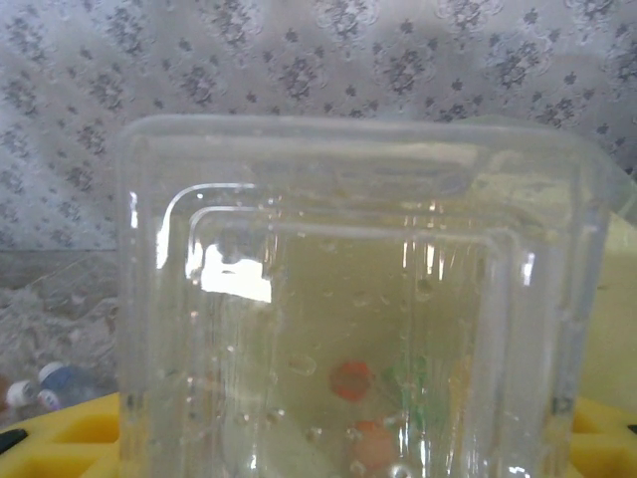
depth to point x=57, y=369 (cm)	50.3
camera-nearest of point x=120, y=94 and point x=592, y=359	point x=592, y=359
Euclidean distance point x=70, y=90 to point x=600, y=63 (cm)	59.1
